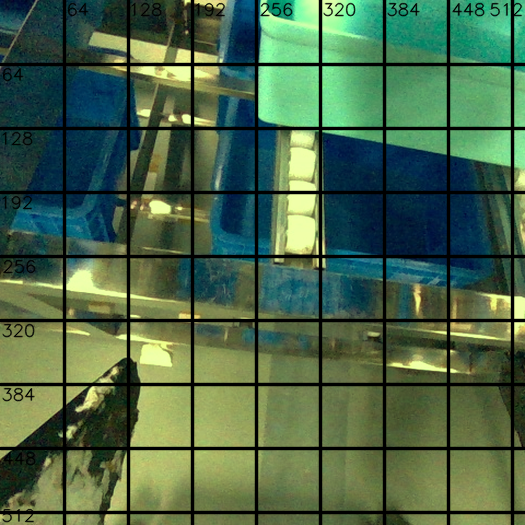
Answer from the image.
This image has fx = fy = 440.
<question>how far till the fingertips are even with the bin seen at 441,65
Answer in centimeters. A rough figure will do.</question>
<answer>27 cm</answer>
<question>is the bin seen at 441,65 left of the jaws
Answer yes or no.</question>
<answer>No</answer>
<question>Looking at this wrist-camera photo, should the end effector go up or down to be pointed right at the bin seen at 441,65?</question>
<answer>Up</answer>
